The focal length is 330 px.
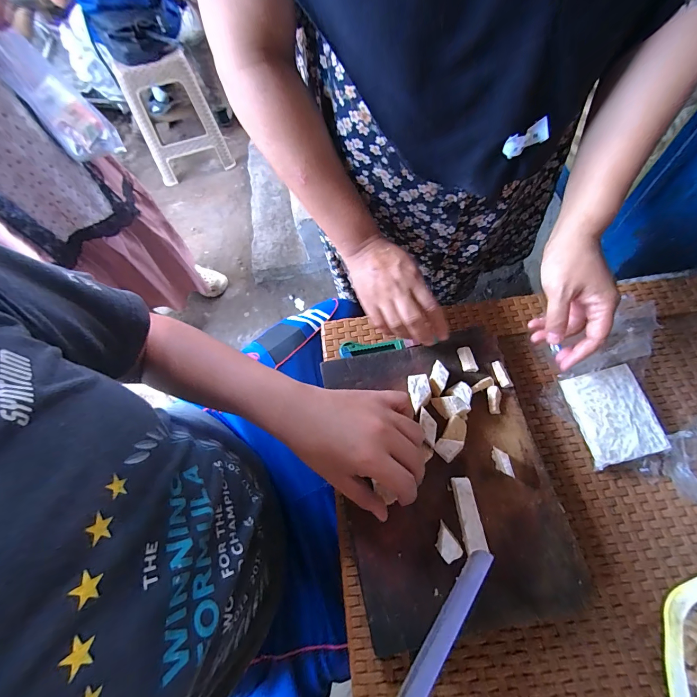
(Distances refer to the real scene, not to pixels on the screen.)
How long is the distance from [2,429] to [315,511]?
39.5cm

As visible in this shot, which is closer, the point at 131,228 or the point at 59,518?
the point at 59,518

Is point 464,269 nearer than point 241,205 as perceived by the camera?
Yes

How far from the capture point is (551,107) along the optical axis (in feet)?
0.99

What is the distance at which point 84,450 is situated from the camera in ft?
0.70

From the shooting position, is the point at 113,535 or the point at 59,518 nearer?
the point at 59,518

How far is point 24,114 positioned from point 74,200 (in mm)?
176

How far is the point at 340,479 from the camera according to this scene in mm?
326

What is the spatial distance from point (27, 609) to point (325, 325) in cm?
38.7

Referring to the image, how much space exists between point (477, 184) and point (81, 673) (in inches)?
19.35

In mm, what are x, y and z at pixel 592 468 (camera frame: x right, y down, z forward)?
(291, 143, 394)

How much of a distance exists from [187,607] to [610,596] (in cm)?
41.2

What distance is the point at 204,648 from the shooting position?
254 mm

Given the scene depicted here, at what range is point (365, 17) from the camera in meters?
0.26

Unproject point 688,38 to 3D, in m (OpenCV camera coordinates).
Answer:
(0.288, -0.262, 0.279)

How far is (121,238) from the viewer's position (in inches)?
35.49

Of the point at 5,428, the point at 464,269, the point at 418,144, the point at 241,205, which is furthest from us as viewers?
the point at 241,205

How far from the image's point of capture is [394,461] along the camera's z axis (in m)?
0.30

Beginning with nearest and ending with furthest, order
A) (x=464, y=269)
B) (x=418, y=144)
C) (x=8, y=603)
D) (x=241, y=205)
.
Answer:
1. (x=8, y=603)
2. (x=418, y=144)
3. (x=464, y=269)
4. (x=241, y=205)

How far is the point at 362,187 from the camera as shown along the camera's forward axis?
0.40 meters

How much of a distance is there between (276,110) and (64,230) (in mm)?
808

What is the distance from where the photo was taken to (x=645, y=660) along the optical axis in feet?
1.06

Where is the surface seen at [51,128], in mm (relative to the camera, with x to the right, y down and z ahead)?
(-601, -443, 667)
